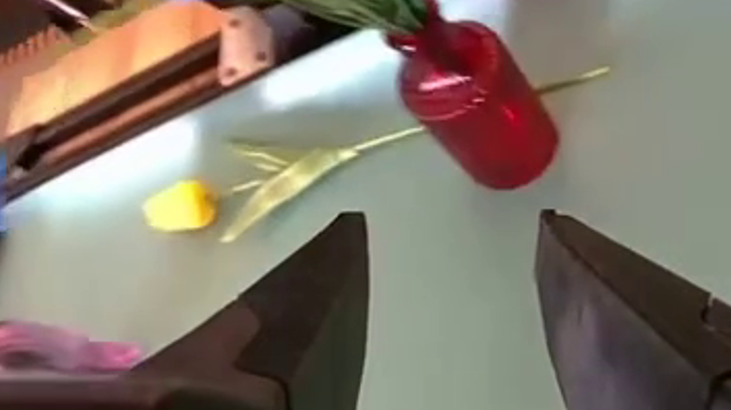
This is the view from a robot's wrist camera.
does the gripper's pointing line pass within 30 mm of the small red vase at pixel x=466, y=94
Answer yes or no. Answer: no
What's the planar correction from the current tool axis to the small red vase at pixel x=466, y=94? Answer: 2.4 cm to the right and 3.9 cm down
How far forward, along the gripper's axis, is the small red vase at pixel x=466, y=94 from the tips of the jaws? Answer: 20.5 cm
